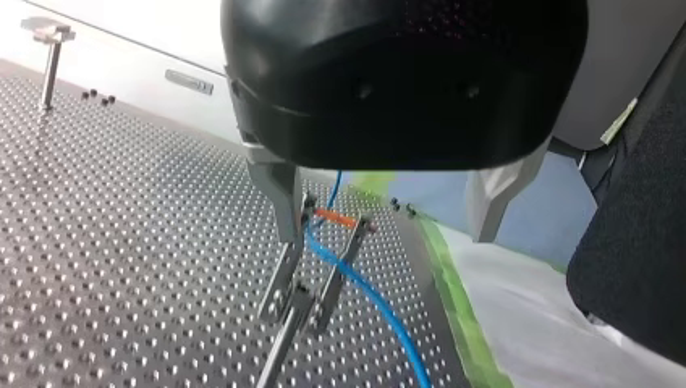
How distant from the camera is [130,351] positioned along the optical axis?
0.322 m

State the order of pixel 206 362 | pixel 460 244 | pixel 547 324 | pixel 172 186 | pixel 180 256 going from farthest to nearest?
1. pixel 460 244
2. pixel 547 324
3. pixel 172 186
4. pixel 180 256
5. pixel 206 362

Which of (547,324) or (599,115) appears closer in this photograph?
(547,324)

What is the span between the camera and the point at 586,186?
48.45 inches

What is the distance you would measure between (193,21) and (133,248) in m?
0.987

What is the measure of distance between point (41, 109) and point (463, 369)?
0.612 m

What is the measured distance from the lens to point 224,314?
39.5 centimetres

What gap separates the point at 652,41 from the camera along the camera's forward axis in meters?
1.170

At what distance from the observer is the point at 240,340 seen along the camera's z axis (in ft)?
1.225

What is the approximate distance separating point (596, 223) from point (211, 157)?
656mm

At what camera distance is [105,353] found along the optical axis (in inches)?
12.35

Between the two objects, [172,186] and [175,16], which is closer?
[172,186]

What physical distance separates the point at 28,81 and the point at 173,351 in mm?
594

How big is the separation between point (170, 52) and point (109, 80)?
0.165m

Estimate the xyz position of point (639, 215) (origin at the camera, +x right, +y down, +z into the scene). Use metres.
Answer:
(0.465, 0.010, 0.788)

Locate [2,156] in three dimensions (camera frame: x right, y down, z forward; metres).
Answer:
(-0.346, -0.053, 0.492)

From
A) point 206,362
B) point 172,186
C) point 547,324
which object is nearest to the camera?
point 206,362

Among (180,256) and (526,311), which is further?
(526,311)

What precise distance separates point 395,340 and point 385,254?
19.6cm

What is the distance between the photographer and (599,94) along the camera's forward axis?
4.004 ft

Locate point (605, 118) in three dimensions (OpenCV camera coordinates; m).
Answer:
(0.643, -0.226, 1.234)

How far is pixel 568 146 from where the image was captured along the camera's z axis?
1.311m

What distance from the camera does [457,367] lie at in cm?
45.5
